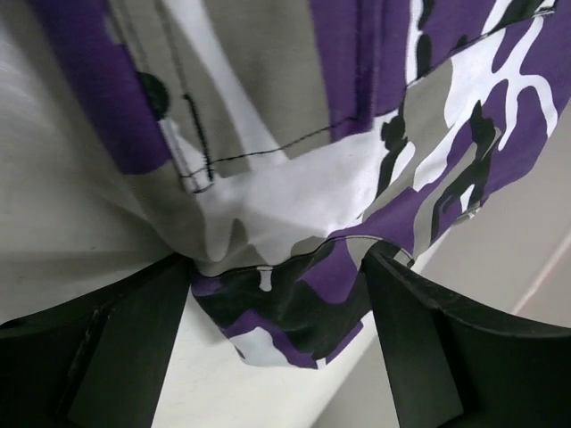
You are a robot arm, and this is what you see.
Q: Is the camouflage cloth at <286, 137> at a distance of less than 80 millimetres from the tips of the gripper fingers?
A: Yep
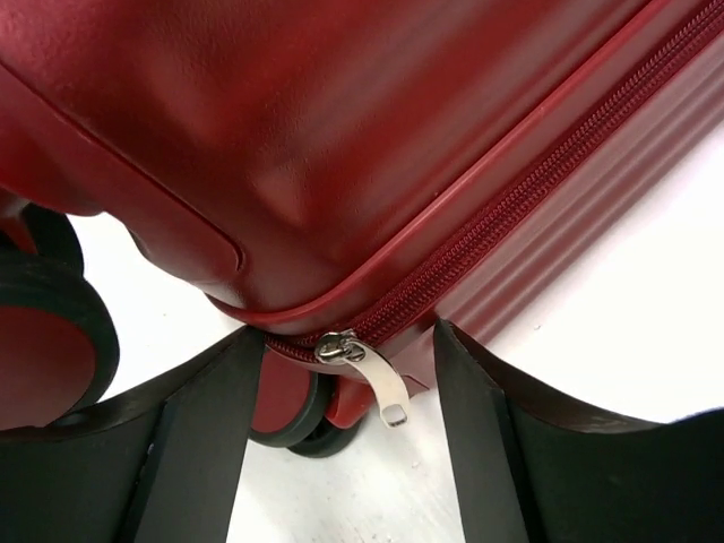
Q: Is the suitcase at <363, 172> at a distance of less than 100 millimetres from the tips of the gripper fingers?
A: Yep
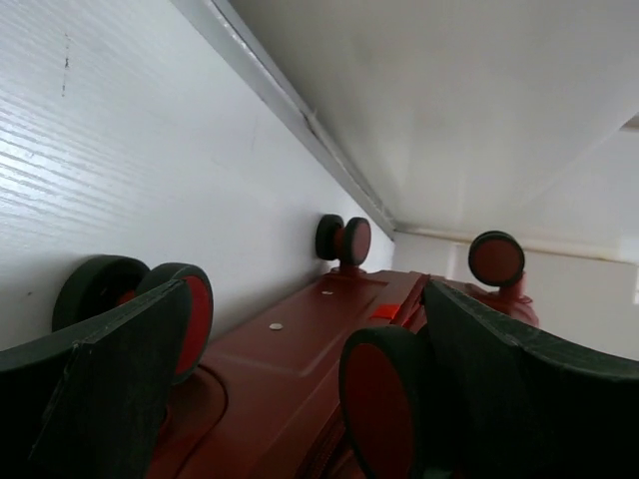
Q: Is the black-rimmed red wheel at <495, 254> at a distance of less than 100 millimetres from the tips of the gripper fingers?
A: Nope
